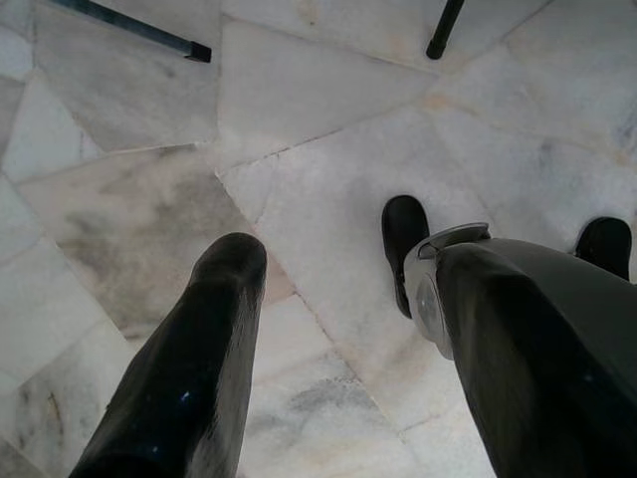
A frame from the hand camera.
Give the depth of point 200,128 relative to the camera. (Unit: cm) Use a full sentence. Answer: From where the picture was taken, point 200,128 is about 63.9 cm away.
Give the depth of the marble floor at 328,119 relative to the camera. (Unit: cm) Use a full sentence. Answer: From where the picture was taken, the marble floor at 328,119 is about 62.2 cm away.
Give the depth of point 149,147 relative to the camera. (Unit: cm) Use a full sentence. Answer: From where the picture was taken, point 149,147 is about 65.0 cm away.
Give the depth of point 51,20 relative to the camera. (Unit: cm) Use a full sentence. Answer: From where the picture was taken, point 51,20 is about 63.8 cm away.
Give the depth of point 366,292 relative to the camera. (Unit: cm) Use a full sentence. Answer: From where the picture was taken, point 366,292 is about 64.8 cm away.
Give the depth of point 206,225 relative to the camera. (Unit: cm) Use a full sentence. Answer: From where the picture was taken, point 206,225 is about 65.9 cm away.
